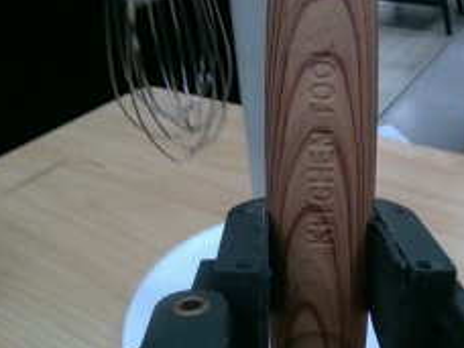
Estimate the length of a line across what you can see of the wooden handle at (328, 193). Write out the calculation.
Physical size ~ 2.2 cm
Opposite edges: (267, 193), (373, 193)
Size in the image = 373 - 267 = 106 px
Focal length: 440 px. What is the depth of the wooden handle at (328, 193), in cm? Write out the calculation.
Depth = focal length * physical size / size in the image = 440 * 2.2 / 106 = 9.1 cm
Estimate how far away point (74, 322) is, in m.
0.311
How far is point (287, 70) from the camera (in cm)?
8.6
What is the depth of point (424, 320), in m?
0.075
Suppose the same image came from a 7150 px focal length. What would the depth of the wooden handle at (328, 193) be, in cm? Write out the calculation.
Depth = focal length * physical size / size in the image = 7150 * 2.2 / 106 = 148.4 cm
